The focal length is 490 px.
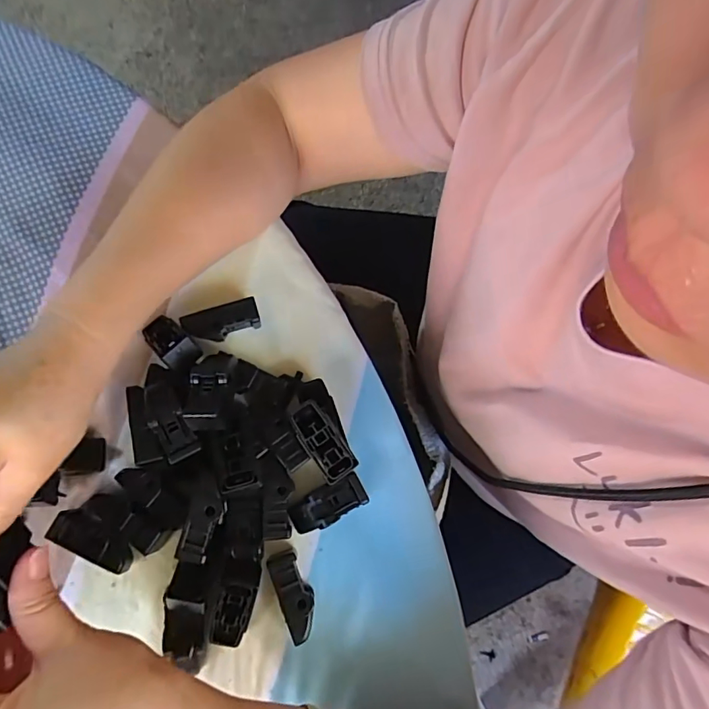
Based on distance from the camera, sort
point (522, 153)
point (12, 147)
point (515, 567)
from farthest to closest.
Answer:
point (515, 567)
point (12, 147)
point (522, 153)

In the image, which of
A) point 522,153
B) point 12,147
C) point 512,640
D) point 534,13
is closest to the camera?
point 534,13

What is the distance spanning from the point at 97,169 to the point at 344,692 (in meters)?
0.386

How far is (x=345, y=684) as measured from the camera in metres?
0.295

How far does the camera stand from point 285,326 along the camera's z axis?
33.7cm

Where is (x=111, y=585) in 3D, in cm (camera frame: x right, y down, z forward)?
(-14.7, 14.0, 29.6)

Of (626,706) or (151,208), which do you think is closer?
(626,706)

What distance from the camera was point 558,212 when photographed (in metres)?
0.238

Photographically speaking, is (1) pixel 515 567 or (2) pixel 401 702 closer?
(2) pixel 401 702

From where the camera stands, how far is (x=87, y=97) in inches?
14.42

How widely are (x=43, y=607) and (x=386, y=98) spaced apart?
30.9 cm

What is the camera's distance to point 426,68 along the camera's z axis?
255mm

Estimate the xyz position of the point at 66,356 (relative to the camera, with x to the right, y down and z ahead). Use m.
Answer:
(-0.137, 0.001, 0.232)

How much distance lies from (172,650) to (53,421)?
0.498 feet

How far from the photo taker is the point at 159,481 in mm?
291

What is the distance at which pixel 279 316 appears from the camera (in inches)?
13.29

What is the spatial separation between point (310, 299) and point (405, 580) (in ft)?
0.636

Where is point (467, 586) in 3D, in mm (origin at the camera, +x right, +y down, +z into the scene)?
(134, 276, 590)

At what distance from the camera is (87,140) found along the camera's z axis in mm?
359

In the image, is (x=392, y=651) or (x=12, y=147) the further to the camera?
(x=12, y=147)

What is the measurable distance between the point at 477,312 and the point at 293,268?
13.0cm

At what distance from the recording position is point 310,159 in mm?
317

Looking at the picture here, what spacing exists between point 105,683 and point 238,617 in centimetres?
8.3
